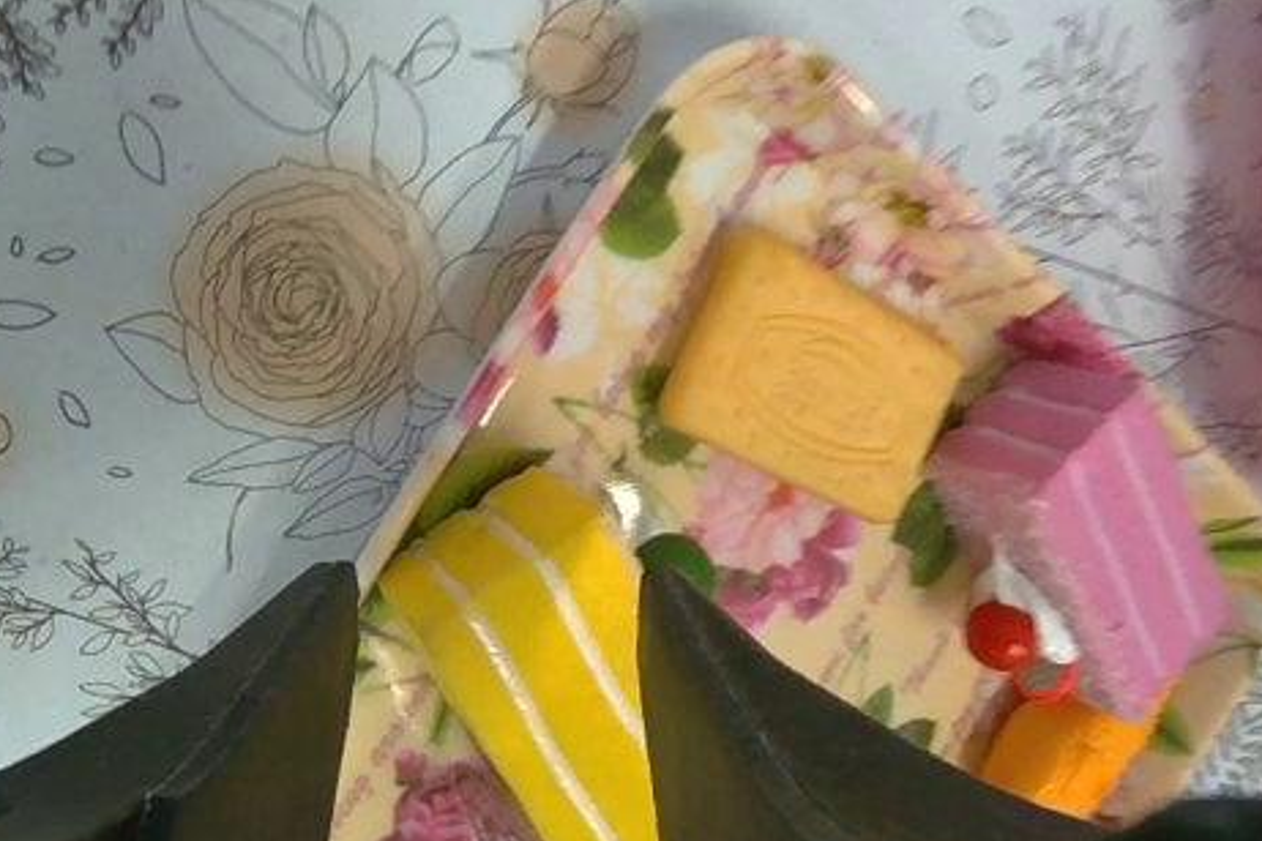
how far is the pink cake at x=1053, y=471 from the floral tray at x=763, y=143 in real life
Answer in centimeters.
About 8 cm
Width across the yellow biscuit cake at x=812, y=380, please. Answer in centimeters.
About 3 cm
